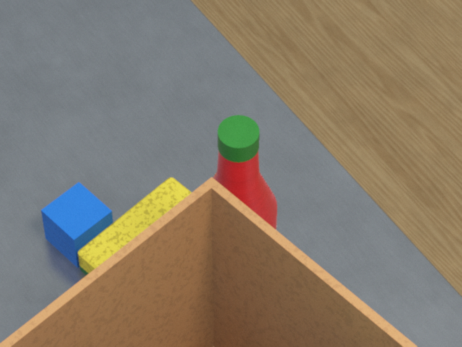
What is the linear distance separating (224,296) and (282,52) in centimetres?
152.7

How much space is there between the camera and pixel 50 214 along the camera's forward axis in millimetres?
1367

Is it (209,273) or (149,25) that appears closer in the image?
(209,273)

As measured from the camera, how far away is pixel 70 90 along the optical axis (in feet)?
4.92

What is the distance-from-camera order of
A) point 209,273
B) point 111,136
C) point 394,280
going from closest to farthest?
point 209,273
point 394,280
point 111,136

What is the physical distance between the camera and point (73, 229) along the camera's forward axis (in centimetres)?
135.8

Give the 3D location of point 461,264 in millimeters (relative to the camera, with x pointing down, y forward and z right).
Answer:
(139, 2502, 350)

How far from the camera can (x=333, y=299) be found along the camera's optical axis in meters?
1.12

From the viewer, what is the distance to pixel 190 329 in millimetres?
1284

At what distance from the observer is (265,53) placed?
2754 mm

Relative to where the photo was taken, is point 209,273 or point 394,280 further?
point 394,280

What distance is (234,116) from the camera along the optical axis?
3.894 ft

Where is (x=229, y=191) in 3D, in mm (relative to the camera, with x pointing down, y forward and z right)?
(13, 1213, -1)

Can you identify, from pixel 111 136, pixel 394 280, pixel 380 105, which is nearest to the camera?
pixel 394 280

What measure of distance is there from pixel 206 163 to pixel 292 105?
4.086 feet

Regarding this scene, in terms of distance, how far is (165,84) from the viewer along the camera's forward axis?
1504mm

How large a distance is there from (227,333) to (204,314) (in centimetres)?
2.7

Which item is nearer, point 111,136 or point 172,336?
point 172,336

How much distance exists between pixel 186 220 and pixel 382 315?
0.26 metres

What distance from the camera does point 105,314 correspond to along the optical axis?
3.804 feet

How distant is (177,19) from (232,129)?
15.43 inches

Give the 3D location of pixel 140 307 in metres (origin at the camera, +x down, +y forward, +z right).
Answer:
(0.097, 1.194, -0.066)

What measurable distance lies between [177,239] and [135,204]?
0.742 feet
